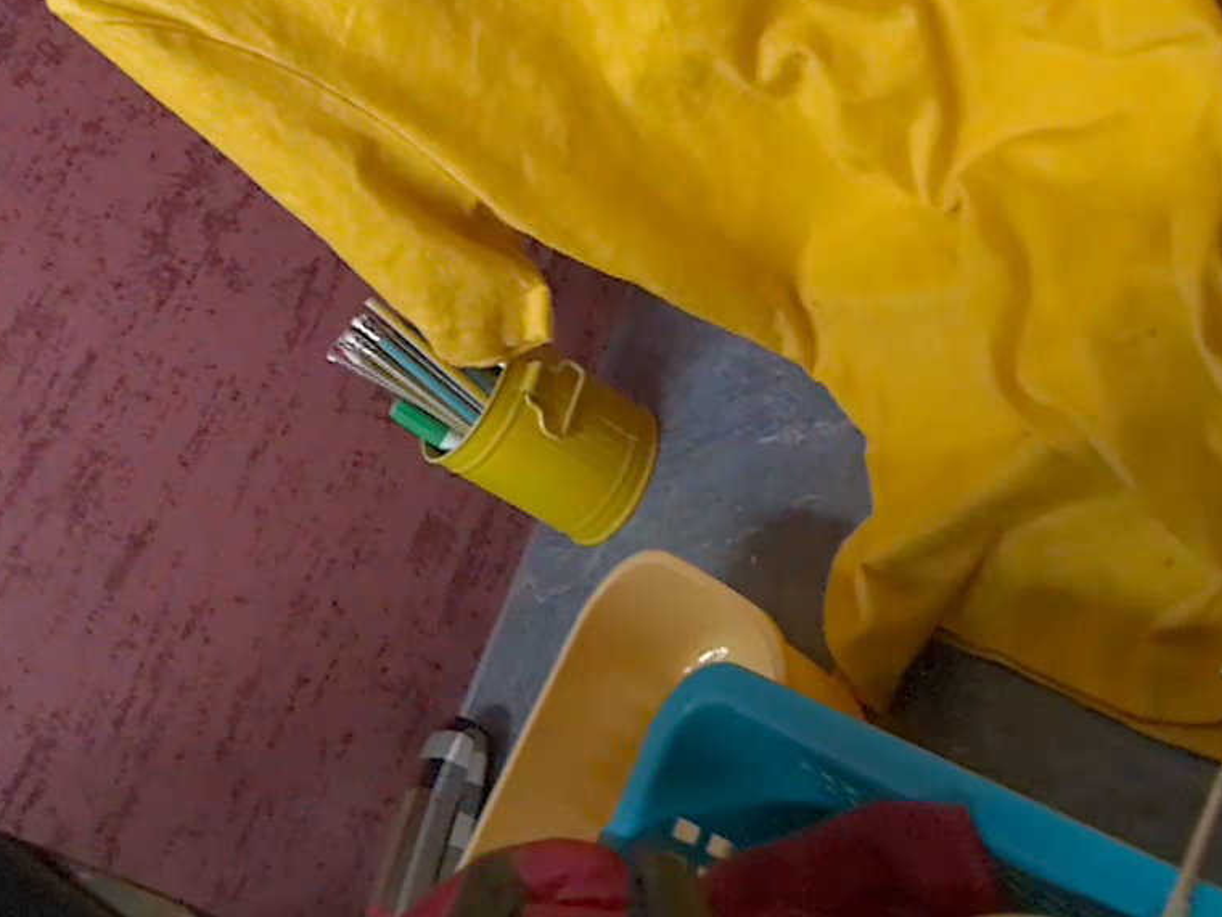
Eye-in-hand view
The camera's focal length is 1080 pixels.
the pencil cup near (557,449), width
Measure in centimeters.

11.0

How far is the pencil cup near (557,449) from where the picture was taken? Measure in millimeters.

635

